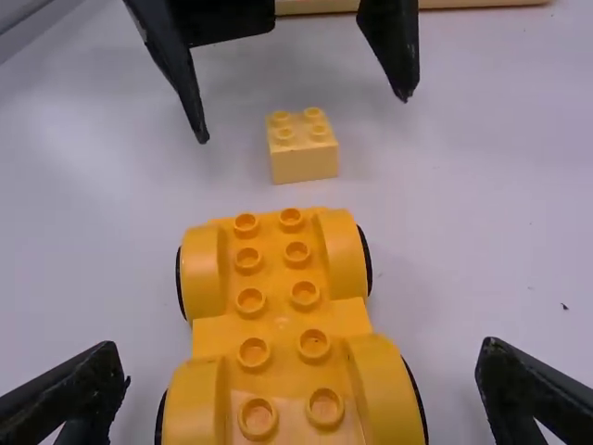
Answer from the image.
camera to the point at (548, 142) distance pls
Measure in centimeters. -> 19.8
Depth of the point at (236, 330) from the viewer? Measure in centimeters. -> 10.4
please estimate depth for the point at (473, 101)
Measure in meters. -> 0.232
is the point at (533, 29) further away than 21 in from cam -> no
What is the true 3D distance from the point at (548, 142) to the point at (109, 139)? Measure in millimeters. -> 251
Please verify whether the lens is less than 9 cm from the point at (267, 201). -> no
